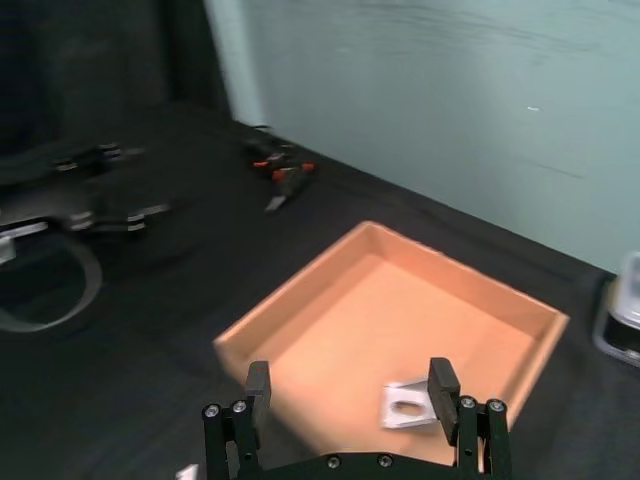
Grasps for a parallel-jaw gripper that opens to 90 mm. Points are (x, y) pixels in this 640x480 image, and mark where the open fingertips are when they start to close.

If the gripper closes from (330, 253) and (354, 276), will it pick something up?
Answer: Yes

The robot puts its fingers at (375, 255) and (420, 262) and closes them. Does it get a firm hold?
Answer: No

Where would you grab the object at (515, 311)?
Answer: [[501, 369], [548, 403]]

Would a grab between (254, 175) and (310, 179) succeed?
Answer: Yes

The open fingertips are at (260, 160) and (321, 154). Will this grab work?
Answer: No

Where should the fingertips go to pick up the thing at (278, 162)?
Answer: [[254, 176], [318, 169]]

